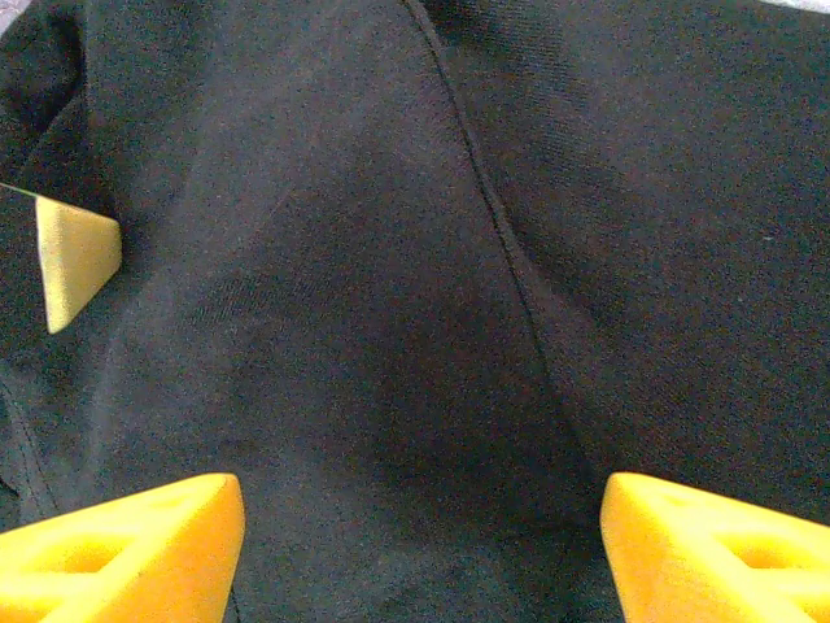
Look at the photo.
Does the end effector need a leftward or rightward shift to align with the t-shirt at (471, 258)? The t-shirt at (471, 258)? right.
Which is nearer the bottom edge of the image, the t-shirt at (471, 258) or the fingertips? The fingertips are nearer the bottom of the image than the t-shirt at (471, 258).
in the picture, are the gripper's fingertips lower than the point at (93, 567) No.
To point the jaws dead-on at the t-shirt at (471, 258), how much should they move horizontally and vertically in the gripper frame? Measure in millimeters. Shift 11 millimeters to the right and 32 millimeters up.
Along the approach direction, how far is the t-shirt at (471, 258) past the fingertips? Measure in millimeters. Roughly 40 millimeters.
